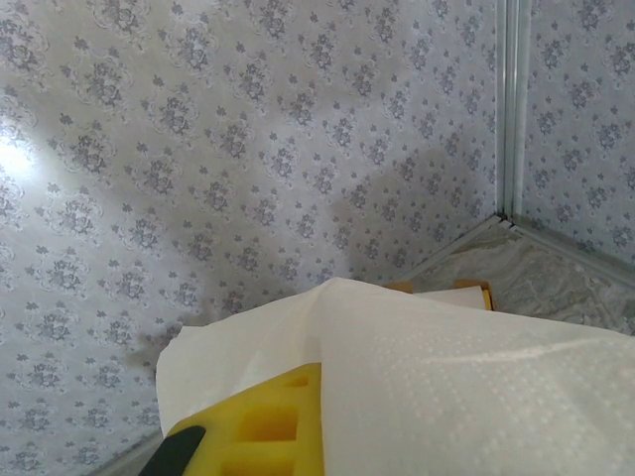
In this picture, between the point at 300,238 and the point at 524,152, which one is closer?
the point at 300,238

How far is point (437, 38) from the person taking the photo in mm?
657

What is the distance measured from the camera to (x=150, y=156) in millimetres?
519

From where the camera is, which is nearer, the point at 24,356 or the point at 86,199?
the point at 86,199

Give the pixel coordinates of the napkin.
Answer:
[466, 377]

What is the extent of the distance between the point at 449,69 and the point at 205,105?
443 millimetres

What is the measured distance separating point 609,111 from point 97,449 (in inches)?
41.76

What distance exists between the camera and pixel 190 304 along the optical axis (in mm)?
649

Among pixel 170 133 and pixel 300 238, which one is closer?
pixel 170 133

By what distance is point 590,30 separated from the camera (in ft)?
1.997

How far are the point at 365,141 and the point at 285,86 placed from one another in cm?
17.8

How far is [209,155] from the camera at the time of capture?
1.830 ft

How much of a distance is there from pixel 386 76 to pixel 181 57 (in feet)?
1.071

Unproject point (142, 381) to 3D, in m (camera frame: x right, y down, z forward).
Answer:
(-0.311, 0.247, 0.668)

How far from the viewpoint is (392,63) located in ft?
2.090

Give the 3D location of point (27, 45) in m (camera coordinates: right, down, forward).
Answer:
(-0.315, -0.207, 0.412)

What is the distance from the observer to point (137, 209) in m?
0.541

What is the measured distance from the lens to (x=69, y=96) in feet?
1.471
